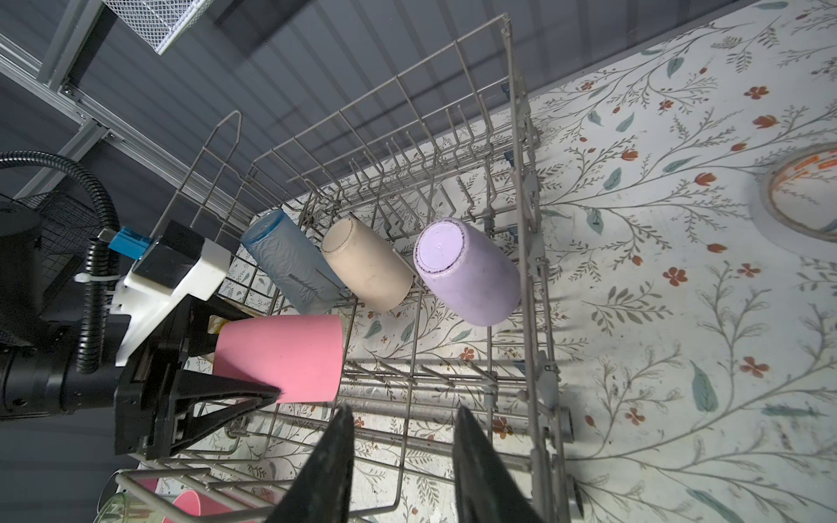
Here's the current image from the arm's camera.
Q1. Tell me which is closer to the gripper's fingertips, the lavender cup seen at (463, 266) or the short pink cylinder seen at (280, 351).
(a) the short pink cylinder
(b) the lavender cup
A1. b

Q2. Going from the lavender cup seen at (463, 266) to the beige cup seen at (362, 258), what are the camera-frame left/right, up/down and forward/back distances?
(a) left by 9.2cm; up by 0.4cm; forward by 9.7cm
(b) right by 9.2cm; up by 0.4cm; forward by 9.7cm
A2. a

